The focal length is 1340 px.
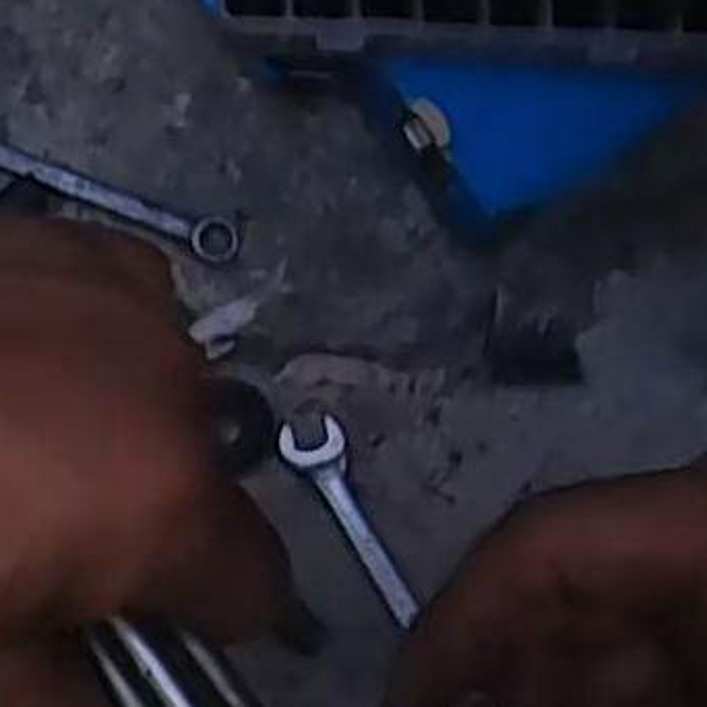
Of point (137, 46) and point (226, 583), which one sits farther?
point (137, 46)

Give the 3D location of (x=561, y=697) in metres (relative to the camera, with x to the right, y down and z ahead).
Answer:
(0.040, 0.066, 0.259)

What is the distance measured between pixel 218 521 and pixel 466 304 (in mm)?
375

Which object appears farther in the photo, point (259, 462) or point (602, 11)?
point (259, 462)

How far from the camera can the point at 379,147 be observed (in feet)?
1.900

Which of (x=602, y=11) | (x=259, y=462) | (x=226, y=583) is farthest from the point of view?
(x=259, y=462)

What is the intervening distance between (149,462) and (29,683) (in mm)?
49

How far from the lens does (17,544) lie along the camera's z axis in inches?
8.20

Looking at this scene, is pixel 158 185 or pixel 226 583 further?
pixel 158 185

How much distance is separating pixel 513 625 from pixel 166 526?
2.47 inches

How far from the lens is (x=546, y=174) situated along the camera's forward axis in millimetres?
537

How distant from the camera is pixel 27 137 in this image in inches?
23.25

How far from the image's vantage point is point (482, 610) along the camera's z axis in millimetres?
231

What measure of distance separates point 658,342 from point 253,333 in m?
0.185

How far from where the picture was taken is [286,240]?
58.2 centimetres

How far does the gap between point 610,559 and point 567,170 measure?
0.338 metres

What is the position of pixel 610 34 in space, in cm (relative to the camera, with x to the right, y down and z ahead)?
(9.7, -12.1, 51.7)

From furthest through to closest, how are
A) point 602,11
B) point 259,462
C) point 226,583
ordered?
1. point 259,462
2. point 602,11
3. point 226,583

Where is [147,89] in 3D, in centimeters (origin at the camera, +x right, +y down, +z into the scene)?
(-9.1, -11.6, 58.5)

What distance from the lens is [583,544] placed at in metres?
0.225

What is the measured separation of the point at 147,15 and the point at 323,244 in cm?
12.8

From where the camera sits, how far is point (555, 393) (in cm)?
60.1

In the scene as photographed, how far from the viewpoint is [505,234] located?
23.00 inches
